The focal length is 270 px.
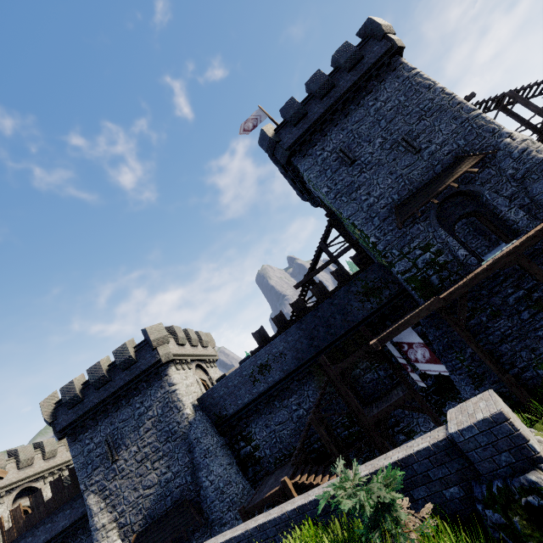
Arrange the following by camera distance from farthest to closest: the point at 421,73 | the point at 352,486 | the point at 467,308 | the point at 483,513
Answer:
the point at 421,73 → the point at 467,308 → the point at 483,513 → the point at 352,486

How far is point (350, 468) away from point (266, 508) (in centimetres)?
866

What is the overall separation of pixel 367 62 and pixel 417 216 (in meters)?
11.6

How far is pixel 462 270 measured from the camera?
15445 millimetres

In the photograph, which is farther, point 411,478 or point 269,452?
point 269,452

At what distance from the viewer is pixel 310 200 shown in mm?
28750

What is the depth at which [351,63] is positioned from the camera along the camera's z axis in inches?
747

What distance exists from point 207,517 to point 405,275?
789 inches

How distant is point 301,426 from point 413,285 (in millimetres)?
12385

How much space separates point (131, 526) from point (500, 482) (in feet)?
78.2

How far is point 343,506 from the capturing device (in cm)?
420

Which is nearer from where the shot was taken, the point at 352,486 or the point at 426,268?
the point at 352,486

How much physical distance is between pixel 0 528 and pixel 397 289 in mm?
37372

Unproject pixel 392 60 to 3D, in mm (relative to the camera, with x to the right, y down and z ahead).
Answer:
(8329, -14524, 18703)

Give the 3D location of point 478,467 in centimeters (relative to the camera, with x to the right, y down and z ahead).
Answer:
(363, 344, 475)

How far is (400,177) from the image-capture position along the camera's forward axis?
17.4 meters

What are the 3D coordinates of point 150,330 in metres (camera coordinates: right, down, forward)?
(-9.66, 4.71, 21.69)

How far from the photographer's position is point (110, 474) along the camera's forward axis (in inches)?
781

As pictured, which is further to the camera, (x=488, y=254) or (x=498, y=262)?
(x=488, y=254)

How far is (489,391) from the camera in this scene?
17.7 ft

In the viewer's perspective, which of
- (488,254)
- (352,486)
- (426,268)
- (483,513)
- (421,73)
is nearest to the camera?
(352,486)

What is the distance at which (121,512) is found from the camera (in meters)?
19.0

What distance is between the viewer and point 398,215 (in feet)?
55.1
